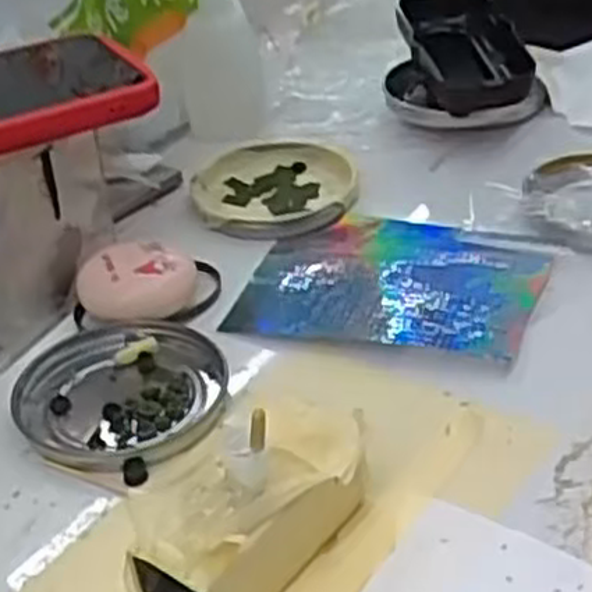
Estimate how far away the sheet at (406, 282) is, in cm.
43.6
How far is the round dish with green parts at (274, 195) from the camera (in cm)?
49.8
